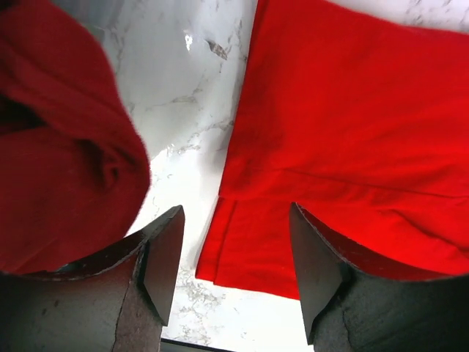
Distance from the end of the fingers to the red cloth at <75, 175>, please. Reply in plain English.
The gap between the jaw tips and the red cloth at <75, 175> is about 3.0 inches.

